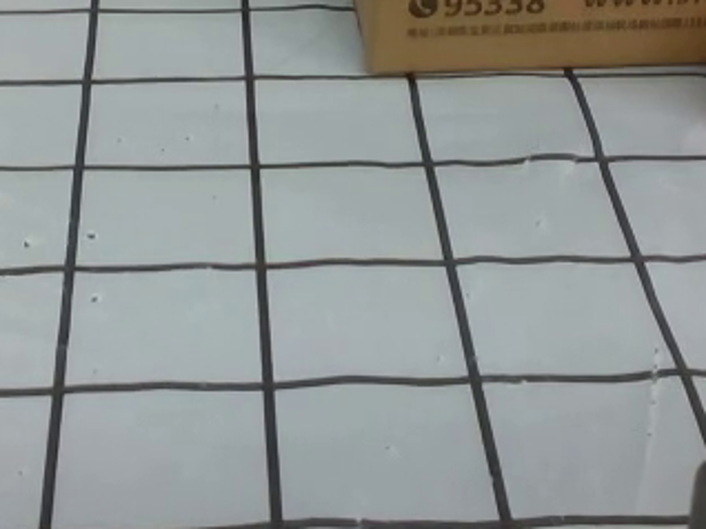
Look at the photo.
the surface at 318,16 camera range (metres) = 0.421
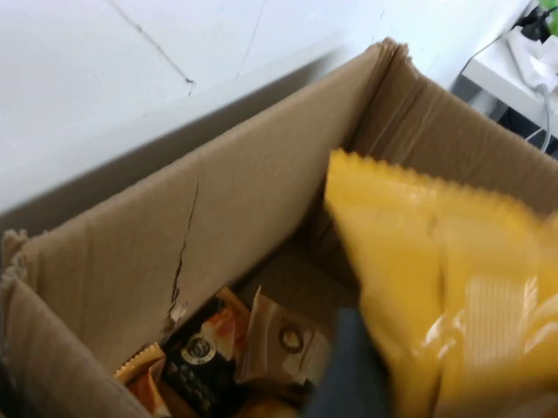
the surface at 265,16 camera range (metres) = 0.264
